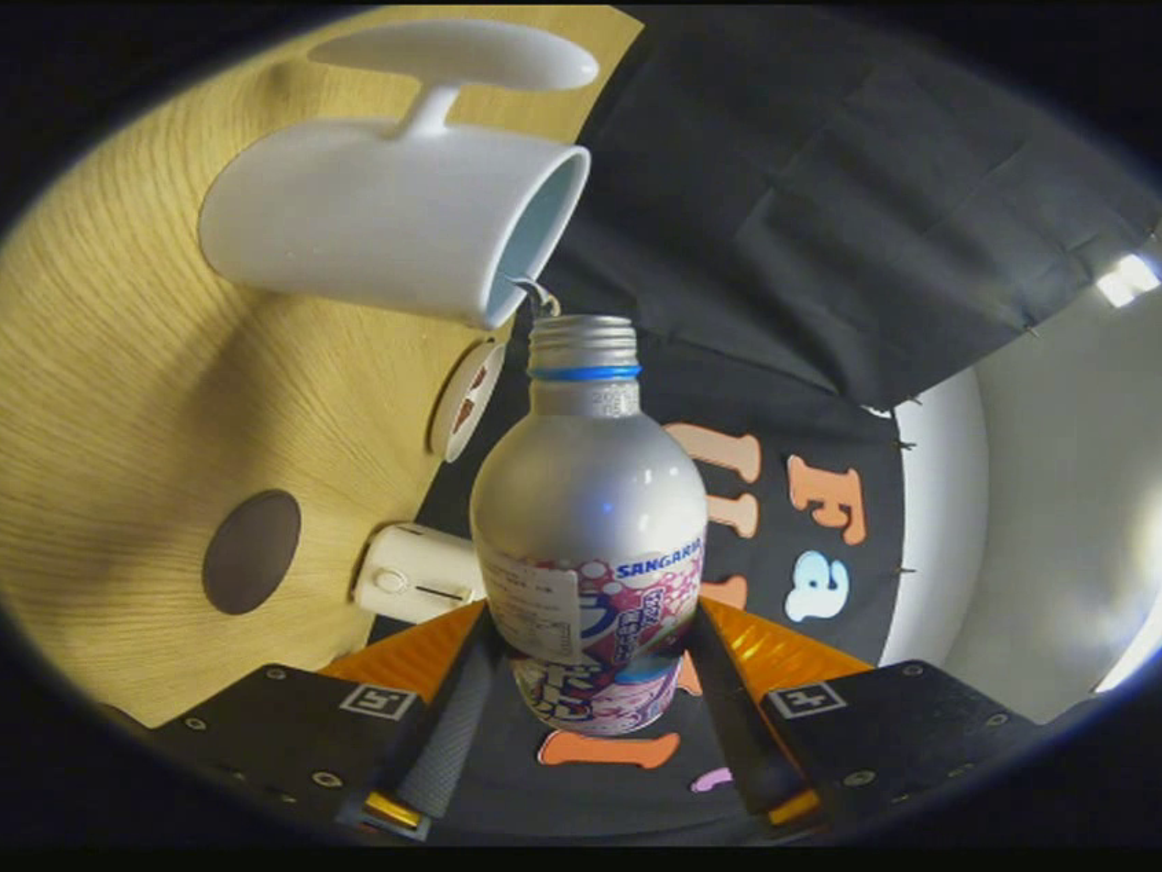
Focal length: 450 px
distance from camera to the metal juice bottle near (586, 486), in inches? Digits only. 3.9
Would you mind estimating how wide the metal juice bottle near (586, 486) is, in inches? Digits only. 2.3
